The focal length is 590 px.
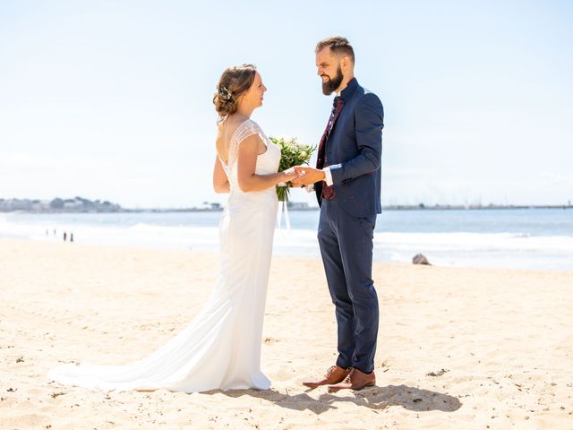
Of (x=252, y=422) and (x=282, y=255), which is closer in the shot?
(x=252, y=422)

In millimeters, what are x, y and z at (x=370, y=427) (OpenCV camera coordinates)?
(490, 1244, 3428)

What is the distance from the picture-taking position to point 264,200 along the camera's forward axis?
437 cm

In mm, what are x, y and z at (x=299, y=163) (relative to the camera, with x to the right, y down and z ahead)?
(103, -407, 4633)

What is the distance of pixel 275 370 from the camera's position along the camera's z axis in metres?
5.00

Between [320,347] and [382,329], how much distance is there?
50.9 inches

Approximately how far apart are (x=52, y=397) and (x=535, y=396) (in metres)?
3.23

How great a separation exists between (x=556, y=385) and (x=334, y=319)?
375 centimetres

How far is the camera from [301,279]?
1221 cm

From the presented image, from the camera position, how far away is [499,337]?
6.34m

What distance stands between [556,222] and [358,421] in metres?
53.8

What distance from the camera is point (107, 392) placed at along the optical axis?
4016 millimetres

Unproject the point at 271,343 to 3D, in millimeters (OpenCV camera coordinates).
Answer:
(-158, 1372, 6254)

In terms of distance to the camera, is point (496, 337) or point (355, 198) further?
point (496, 337)

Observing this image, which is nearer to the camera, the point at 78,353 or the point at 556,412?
the point at 556,412

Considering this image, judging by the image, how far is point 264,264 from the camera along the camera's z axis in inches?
172

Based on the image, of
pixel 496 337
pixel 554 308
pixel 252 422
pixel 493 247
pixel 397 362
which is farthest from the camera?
pixel 493 247

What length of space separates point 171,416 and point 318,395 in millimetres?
1158

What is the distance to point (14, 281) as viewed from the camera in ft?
36.2

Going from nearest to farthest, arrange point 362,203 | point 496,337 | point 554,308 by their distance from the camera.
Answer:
1. point 362,203
2. point 496,337
3. point 554,308

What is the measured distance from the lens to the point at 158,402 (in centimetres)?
378

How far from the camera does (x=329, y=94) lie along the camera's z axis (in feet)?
14.3

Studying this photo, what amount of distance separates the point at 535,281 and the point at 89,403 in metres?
10.00
